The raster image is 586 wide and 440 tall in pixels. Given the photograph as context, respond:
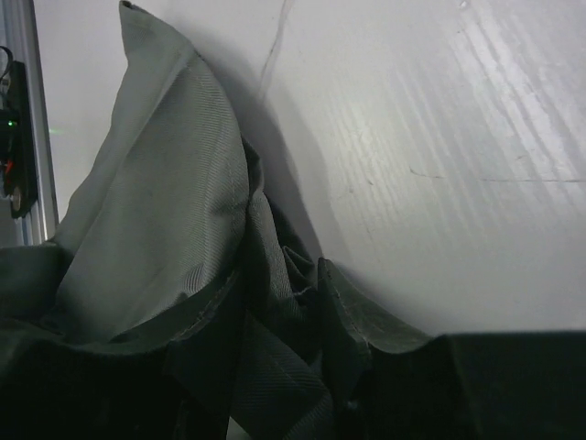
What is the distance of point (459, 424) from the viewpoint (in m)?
0.031

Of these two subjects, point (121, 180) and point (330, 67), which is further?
point (121, 180)

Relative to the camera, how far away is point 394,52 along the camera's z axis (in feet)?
0.422

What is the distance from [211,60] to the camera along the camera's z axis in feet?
0.646

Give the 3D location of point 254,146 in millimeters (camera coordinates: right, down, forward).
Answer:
(-20, -37, 175)

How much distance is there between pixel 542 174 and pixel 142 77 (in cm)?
20.0

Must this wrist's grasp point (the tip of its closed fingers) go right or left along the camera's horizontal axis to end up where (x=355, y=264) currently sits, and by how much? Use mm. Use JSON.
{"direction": "right", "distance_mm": 28}

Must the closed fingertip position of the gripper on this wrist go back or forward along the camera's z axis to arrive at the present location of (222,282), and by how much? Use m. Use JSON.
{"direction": "back", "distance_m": 0.032}

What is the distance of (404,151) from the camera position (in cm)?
12.6

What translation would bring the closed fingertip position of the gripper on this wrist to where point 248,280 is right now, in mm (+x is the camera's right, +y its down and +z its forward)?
(-13, 4, -7)

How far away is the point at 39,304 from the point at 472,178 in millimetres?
305

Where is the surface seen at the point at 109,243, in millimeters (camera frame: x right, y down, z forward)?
(-111, 12, 215)

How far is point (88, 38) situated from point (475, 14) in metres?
0.321

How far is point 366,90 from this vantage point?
5.34 inches

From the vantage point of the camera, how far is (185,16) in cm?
21.4

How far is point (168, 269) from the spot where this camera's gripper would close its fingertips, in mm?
63

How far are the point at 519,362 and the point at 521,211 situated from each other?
0.085 m

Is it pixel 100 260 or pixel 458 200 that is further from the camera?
pixel 100 260

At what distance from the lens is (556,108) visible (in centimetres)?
9.8

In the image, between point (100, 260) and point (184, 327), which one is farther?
point (100, 260)

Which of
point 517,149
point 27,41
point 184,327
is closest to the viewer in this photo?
point 184,327

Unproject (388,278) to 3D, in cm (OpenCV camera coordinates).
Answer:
(3.3, 2.0, 12.8)

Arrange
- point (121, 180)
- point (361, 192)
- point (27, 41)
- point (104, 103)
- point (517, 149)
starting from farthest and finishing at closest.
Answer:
point (27, 41)
point (104, 103)
point (121, 180)
point (361, 192)
point (517, 149)

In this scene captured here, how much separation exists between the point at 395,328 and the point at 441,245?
0.158 ft

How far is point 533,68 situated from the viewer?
0.101 metres

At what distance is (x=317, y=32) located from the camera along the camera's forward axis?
0.151 m

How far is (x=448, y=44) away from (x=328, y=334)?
10.1 cm
